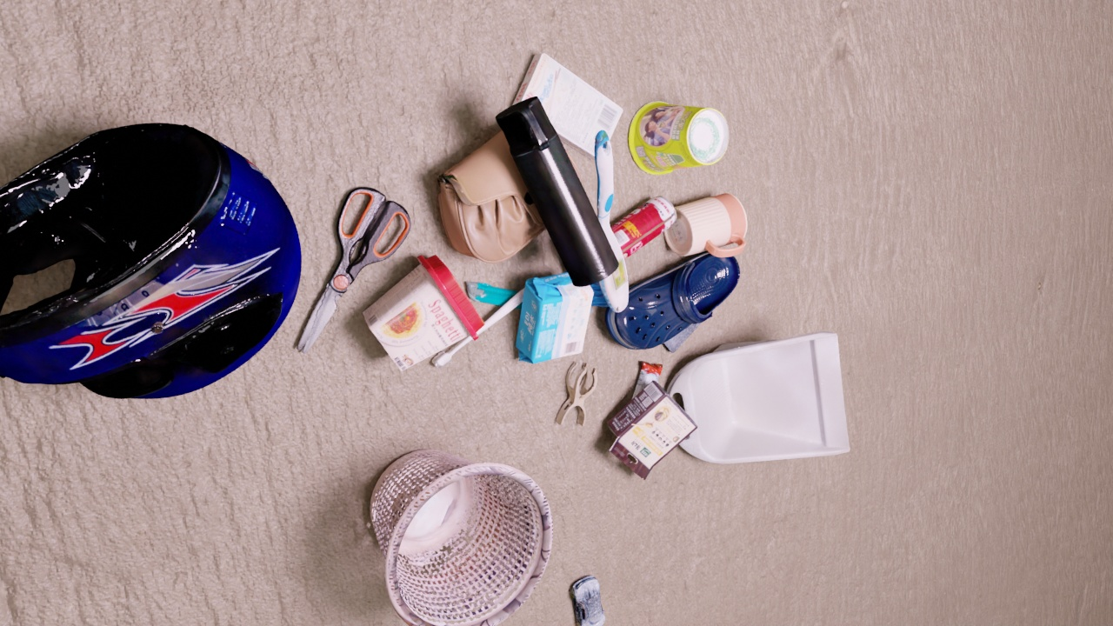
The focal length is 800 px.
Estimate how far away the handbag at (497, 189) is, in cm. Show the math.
Opposite edges: (462, 159), (506, 260)
Actual size across the line of sight: about 14.9 cm
Apparent size = sqrt((506 - 462)^2 + (260 - 159)^2) = 110 px
Depth = focal length * actual size / apparent size = 800 * 14.9 / 110 = 108.4 cm
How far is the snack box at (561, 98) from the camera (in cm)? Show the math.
Opposite edges: (525, 74), (611, 136)
Actual size across the line of sight: about 15.1 cm
Apparent size = sqrt((611 - 525)^2 + (136 - 74)^2) = 106 px
Depth = focal length * actual size / apparent size = 800 * 15.1 / 106 = 114.0 cm
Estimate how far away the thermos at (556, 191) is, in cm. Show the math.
Opposite edges: (513, 103), (599, 281)
Actual size across the line of sight: about 25.0 cm
Apparent size = sqrt((599 - 513)^2 + (281 - 103)^2) = 198 px
Depth = focal length * actual size / apparent size = 800 * 25.0 / 198 = 101.0 cm
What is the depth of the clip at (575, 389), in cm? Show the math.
Opposite edges: (575, 361), (560, 424)
Actual size across the line of sight: about 9.9 cm
Apparent size = sqrt((575 - 560)^2 + (424 - 361)^2) = 65 px
Depth = focal length * actual size / apparent size = 800 * 9.9 / 65 = 121.8 cm
